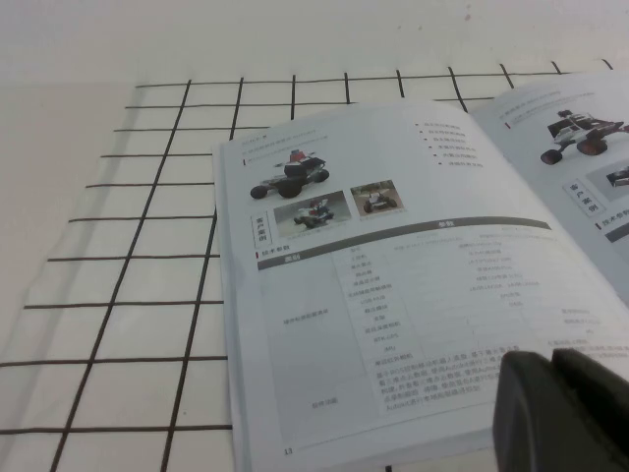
Work out which of point (451, 451) and point (363, 68) is closer to the camera.
(A) point (451, 451) (B) point (363, 68)
Answer: (A)
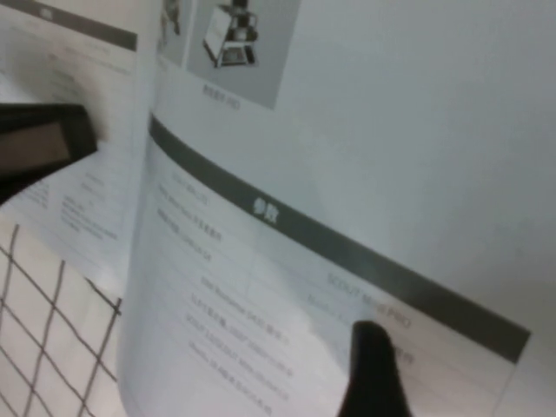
Work out which of point (31, 301) and point (109, 262) is closer to the camera.
(A) point (109, 262) (B) point (31, 301)
Answer: (A)
